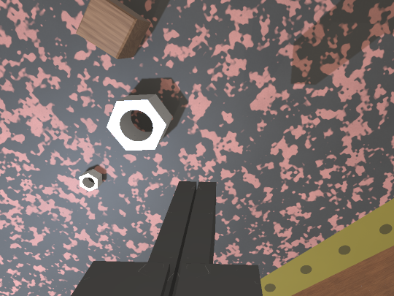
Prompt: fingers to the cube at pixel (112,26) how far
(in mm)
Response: 99 mm.

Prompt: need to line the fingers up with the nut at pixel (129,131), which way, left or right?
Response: Left.

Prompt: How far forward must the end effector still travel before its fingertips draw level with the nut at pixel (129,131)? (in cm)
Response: 6.6 cm.

